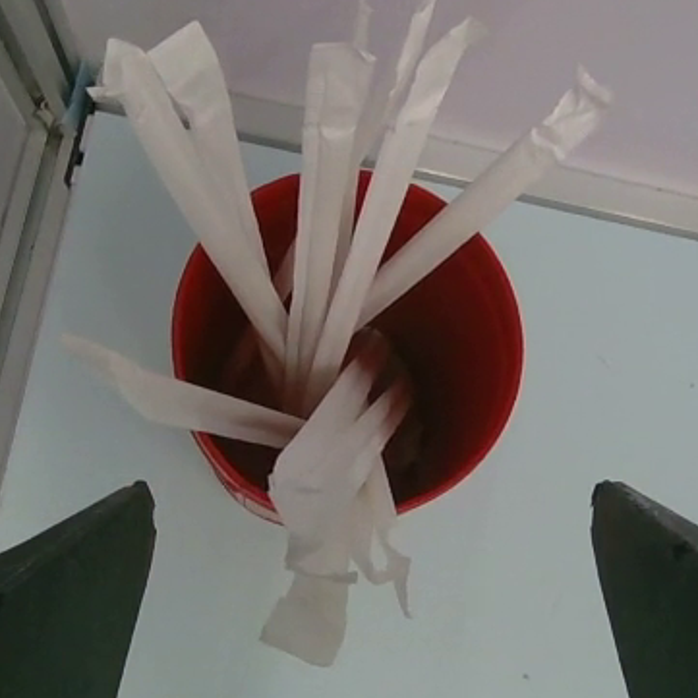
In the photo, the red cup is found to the right of the gripper.
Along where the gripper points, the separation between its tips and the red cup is 0.117 meters.
